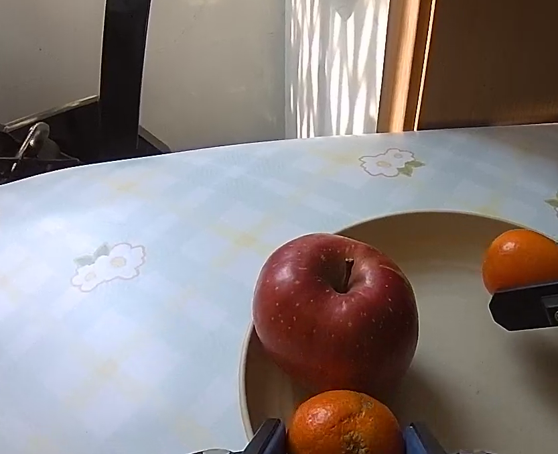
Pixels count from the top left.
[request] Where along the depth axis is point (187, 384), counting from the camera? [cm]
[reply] Around 21.3cm
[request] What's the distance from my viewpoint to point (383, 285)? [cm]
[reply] Around 17.3cm
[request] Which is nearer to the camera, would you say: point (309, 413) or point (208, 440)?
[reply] Point (309, 413)
